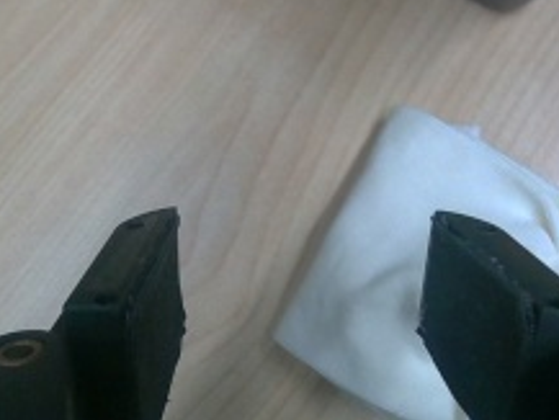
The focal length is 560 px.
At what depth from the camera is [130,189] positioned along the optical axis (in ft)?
0.649

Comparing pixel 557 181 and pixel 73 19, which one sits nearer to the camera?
pixel 557 181

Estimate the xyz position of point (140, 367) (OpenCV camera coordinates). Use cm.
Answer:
(-1.9, 2.2, 7.6)

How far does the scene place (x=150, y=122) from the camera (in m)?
0.203

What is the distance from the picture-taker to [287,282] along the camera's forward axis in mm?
187

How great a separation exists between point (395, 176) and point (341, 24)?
0.065m

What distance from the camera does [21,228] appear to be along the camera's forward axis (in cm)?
19.8

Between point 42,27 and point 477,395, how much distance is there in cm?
20.3

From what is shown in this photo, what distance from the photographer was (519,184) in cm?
17.3

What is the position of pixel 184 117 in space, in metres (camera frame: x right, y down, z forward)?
(-0.035, -0.033, 0.202)

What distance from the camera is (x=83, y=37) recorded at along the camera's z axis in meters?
0.212

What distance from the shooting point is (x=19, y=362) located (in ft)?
0.220

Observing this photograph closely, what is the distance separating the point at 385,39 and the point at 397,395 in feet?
0.398

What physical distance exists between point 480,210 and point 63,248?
0.140 m

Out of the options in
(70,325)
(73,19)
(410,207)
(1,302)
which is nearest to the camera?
(70,325)

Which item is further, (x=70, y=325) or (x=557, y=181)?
(x=557, y=181)

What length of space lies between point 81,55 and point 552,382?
19.3 centimetres

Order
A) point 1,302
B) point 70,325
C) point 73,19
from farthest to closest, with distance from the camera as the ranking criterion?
point 73,19 → point 1,302 → point 70,325

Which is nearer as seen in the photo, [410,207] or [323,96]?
[410,207]

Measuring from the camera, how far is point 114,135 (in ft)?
0.665

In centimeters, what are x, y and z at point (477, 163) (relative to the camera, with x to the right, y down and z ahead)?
(6.0, -1.4, 17.5)

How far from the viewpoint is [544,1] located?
0.200m
